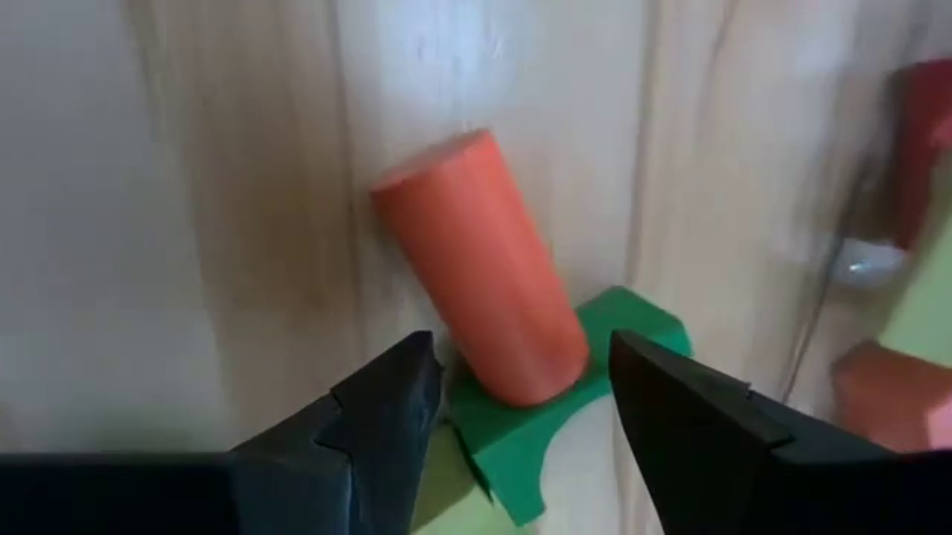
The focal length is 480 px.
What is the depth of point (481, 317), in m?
0.10
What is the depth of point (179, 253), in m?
0.11
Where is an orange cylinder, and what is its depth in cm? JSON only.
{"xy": [448, 201], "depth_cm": 9.3}
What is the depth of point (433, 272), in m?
0.10
